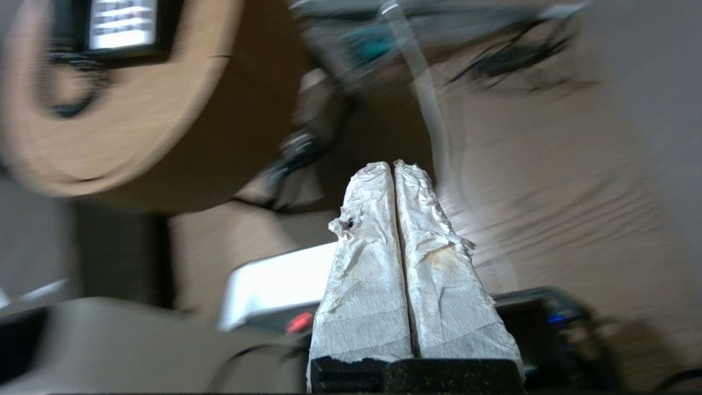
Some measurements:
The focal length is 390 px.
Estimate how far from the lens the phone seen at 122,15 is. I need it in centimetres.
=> The depth is 41.1 centimetres.
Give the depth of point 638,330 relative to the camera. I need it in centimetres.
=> It's roughly 70.4 centimetres from the lens.
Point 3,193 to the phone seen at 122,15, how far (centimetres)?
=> I get 59.3 centimetres.
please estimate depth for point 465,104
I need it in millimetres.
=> Point 465,104 sits about 910 millimetres away.
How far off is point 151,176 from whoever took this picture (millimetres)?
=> Roughly 432 millimetres from the viewpoint.
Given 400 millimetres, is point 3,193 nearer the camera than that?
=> no
